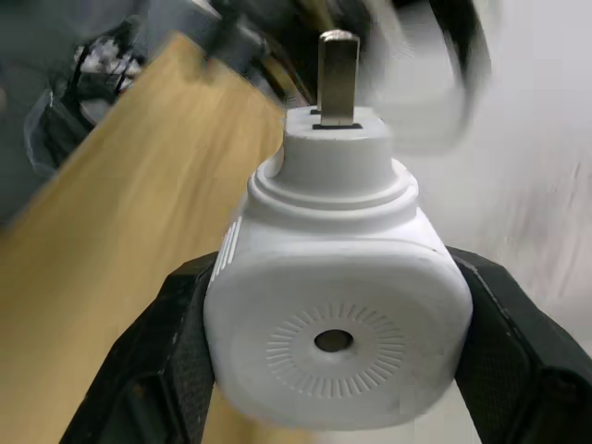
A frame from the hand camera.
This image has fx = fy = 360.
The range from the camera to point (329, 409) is 8.5 cm.
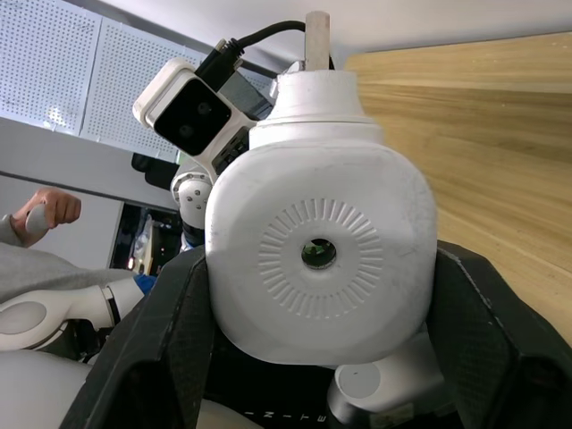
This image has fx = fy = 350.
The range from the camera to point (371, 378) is 43.2 cm.
